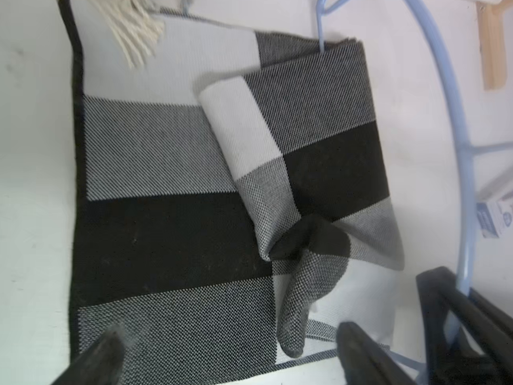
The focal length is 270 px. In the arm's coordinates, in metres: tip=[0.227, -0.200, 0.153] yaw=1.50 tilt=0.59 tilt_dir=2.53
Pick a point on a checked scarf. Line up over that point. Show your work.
Checked scarf: at (170, 213)
Spot straight below the gripper: (181, 254)
Offset right in the image ≈ -0.009 m
Offset up in the image ≈ 0.032 m
Image right, in the arm's axes = (cos(yaw), sin(yaw)) = (cos(1.50), sin(1.50)) = (0.071, 0.997)
Image up, in the arm's axes = (-sin(yaw), cos(yaw)) = (-0.997, 0.071)
Move = offset right × image right + offset up × image up = -0.009 × (0.071, 0.997) + 0.032 × (-0.997, 0.071) = (-0.033, -0.007) m
New position = tip + move = (0.227, -0.200) + (-0.033, -0.007) = (0.194, -0.207) m
Length of the move = √((-0.033)² + (-0.007)²) = 0.034 m
Lined up to begin with (within 0.02 m)? 0.034 ≥ 0.02, so no
